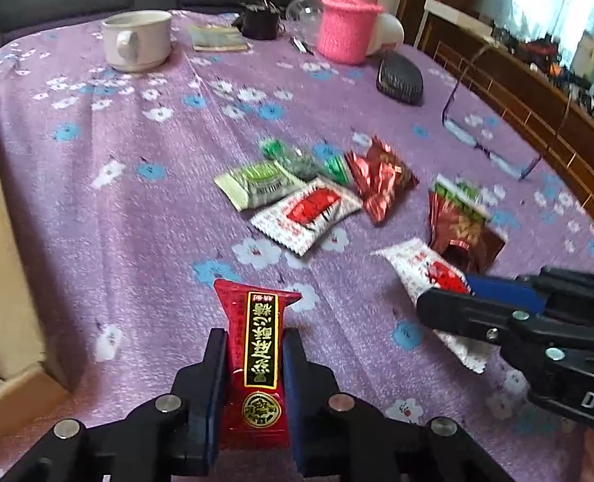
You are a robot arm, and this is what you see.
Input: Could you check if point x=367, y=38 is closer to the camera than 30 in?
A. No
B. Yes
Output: B. Yes
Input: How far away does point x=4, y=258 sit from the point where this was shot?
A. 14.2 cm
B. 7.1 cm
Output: A. 14.2 cm
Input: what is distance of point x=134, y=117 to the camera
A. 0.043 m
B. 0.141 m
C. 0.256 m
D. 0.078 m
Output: C. 0.256 m
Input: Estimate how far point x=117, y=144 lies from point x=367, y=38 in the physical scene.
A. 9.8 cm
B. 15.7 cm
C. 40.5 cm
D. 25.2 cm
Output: C. 40.5 cm
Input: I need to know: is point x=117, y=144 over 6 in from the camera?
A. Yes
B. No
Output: A. Yes
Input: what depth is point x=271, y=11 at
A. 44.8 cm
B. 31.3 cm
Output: A. 44.8 cm
